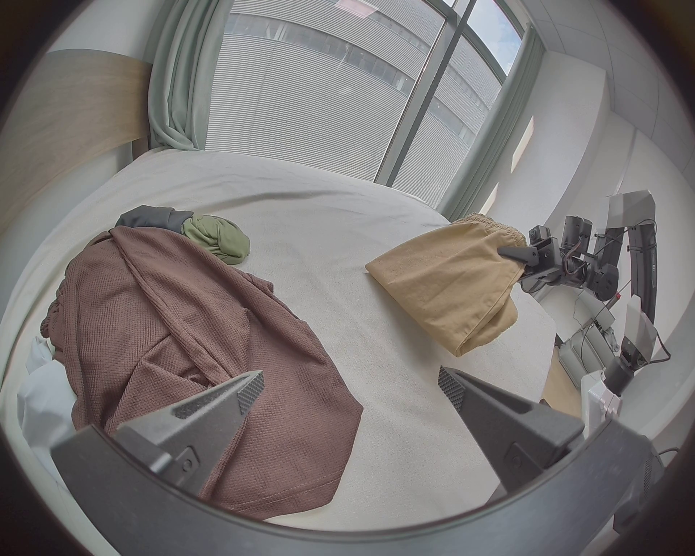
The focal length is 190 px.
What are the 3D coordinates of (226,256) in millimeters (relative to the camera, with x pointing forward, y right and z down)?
(271, -196, -36)

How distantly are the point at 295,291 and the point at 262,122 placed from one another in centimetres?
116.7

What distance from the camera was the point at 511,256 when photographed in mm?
221

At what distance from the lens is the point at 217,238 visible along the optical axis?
0.858ft

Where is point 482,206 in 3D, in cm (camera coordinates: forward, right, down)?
(168.6, 147.2, -78.2)

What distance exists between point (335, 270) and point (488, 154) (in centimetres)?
206.6

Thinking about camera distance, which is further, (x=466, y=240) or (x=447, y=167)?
(x=447, y=167)

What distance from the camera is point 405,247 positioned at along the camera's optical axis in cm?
35.0

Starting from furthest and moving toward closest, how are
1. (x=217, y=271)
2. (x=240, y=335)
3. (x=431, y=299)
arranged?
(x=431, y=299), (x=217, y=271), (x=240, y=335)

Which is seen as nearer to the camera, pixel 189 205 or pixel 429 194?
pixel 189 205

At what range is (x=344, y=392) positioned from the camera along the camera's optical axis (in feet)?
0.62

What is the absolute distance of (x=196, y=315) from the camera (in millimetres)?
164

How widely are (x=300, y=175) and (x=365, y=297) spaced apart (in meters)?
0.74

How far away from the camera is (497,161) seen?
1.43 metres

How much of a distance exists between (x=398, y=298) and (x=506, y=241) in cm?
20.0

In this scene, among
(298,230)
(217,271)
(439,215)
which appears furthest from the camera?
(439,215)

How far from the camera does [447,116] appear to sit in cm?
110.6

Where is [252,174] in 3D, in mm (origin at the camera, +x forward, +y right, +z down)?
(612, -361, -396)

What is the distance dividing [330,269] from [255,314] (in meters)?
0.17

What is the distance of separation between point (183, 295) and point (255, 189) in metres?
0.46

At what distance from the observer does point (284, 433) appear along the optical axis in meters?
0.14

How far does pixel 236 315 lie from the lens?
0.650 feet

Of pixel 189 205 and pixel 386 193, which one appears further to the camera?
pixel 386 193
